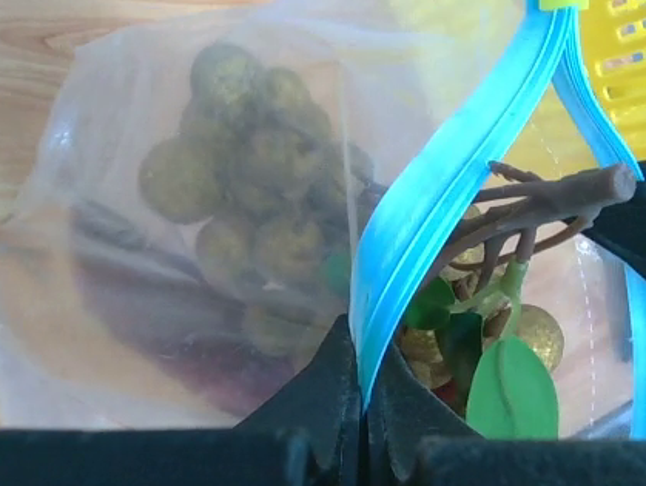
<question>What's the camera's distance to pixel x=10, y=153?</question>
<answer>about 332 millimeters</answer>
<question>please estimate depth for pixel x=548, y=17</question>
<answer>about 136 millimeters</answer>
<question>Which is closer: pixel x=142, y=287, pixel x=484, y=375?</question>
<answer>pixel x=484, y=375</answer>
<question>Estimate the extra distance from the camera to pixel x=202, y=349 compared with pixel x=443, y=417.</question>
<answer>about 229 millimeters</answer>
